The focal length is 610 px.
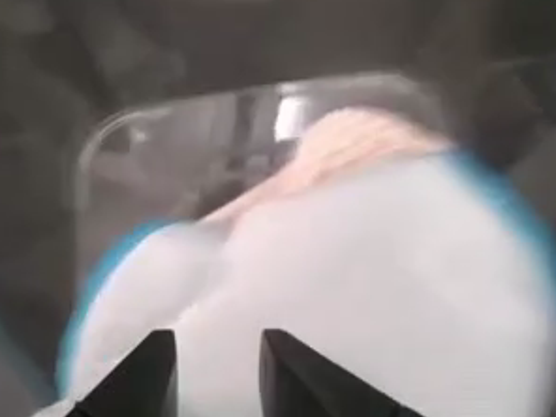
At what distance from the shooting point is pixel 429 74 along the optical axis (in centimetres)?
25.8

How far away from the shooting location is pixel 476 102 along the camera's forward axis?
25.3 centimetres

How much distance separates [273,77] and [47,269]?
12.2 cm

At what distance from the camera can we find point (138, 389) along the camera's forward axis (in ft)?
0.251

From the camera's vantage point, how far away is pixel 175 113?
0.259m

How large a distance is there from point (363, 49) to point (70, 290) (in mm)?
153

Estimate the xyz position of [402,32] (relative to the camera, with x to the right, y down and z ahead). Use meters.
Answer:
(0.048, -0.071, 0.266)

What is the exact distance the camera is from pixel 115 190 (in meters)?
0.245

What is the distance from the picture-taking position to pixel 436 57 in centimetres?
26.1

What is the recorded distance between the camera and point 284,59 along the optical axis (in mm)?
263

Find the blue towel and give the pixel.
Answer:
(404,269)

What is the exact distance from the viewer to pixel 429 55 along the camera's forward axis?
261 mm

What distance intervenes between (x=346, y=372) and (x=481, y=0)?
0.728 ft

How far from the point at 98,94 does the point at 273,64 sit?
7.6 centimetres

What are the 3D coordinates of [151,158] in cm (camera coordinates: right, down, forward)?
(-5.3, -2.1, 25.0)
